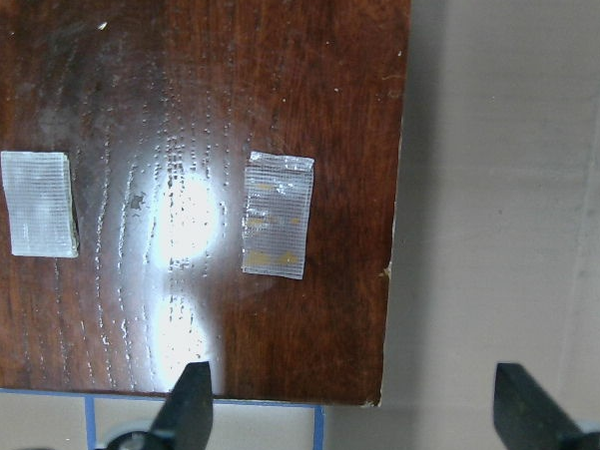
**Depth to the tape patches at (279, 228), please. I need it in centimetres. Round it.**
23 cm

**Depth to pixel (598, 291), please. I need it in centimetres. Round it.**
43 cm

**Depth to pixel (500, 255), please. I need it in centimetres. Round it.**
42 cm

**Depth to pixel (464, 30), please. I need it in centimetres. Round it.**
38 cm

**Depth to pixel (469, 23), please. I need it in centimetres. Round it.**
38 cm

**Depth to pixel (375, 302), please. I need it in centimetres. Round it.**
24 cm

